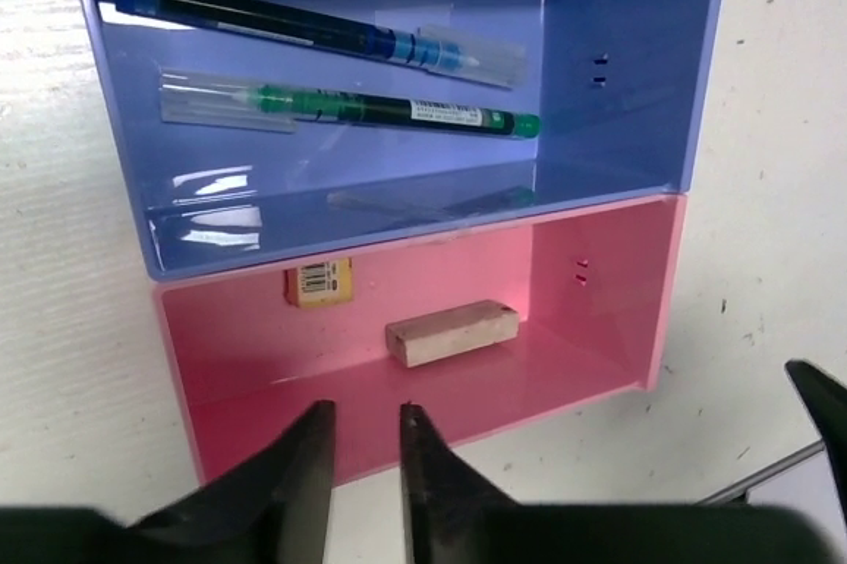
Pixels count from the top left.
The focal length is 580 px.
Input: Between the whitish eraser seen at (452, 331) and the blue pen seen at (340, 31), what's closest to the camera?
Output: The blue pen.
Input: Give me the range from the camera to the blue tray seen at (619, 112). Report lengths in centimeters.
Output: Looks like 19.9 cm.
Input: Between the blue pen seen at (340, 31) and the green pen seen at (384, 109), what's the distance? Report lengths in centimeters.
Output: About 2.8 cm apart.
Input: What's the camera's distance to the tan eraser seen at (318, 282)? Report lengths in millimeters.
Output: It's roughly 209 mm from the lens.
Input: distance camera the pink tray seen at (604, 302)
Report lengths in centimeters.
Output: 22.7 cm, roughly.
